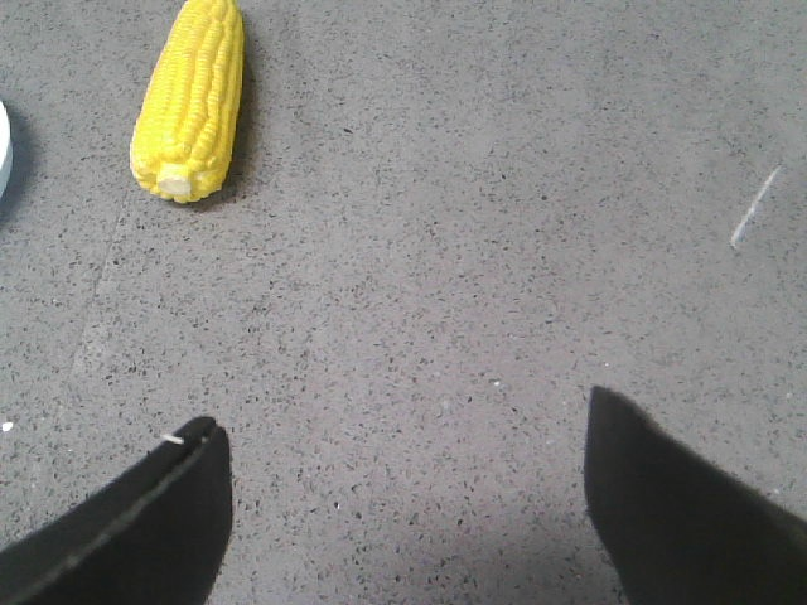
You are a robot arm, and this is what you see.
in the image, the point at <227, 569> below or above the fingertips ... below
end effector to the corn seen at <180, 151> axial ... 0.219 m
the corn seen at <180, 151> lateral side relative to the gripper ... left
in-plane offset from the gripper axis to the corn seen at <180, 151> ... 0.115 m left and 0.025 m up
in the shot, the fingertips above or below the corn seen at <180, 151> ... below
